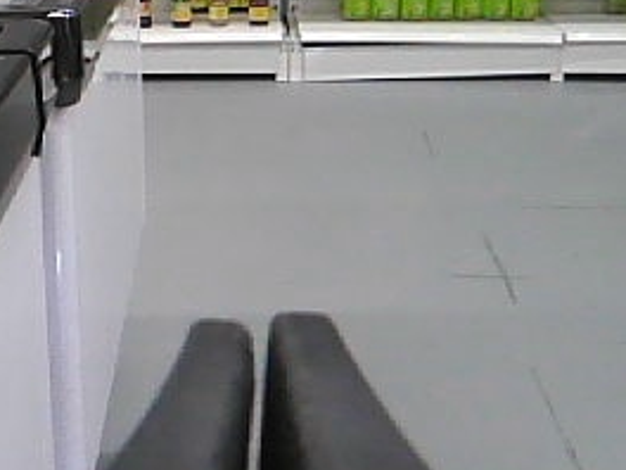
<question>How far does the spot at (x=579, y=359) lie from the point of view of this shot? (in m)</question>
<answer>It's about 2.24 metres away.</answer>
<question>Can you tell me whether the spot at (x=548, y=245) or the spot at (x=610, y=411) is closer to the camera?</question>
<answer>I'd say the spot at (x=610, y=411).</answer>
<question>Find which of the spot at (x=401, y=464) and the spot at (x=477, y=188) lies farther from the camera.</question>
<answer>the spot at (x=477, y=188)</answer>
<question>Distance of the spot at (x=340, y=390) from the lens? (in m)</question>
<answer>I'd say 0.10 metres.</answer>
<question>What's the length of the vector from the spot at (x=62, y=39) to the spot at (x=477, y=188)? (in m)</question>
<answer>2.20 metres or so.</answer>
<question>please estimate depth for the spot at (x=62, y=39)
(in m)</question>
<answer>The spot at (x=62, y=39) sits about 0.97 metres away.</answer>
